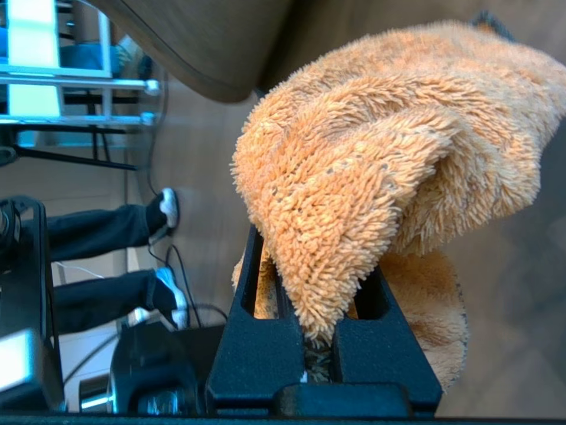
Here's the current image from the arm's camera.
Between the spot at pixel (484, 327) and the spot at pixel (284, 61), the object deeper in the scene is the spot at pixel (284, 61).
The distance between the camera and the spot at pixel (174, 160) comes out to 1.15 metres.
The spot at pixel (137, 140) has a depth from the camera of 1.64 metres.
